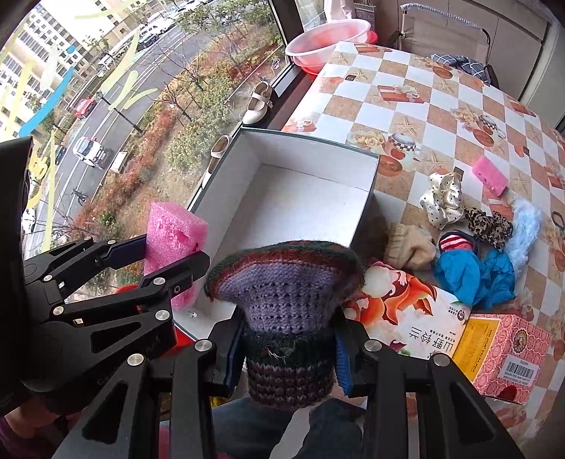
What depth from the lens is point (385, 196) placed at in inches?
13.08

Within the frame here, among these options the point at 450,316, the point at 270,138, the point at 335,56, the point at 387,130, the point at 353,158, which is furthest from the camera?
the point at 335,56

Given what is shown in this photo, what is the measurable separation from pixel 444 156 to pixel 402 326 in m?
0.30

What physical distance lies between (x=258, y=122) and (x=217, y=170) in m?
0.72

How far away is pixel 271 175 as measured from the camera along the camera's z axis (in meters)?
0.39

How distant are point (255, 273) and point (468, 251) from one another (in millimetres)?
260

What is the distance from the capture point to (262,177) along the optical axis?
0.40m

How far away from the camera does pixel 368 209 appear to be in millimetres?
334

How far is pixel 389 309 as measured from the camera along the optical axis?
0.737ft

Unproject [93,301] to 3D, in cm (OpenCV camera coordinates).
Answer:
(-9.6, 3.4, 8.3)

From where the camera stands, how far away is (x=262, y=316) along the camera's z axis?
0.273 ft

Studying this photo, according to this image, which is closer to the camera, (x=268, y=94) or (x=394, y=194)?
(x=394, y=194)

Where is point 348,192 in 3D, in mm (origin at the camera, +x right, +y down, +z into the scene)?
(102, -59, 347)

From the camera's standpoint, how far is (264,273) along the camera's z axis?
0.274 feet

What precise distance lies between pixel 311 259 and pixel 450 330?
9.30 inches

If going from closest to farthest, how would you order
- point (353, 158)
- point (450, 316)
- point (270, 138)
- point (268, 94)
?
1. point (450, 316)
2. point (353, 158)
3. point (270, 138)
4. point (268, 94)

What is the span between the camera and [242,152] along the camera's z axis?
35.4 centimetres

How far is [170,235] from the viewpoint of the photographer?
0.15 metres

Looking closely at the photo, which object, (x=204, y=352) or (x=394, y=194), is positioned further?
(x=394, y=194)

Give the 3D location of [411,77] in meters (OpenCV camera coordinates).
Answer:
(0.291, -0.356, 0.388)

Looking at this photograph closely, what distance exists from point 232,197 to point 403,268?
27.8 centimetres

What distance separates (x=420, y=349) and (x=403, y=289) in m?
0.07

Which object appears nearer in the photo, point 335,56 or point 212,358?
point 212,358
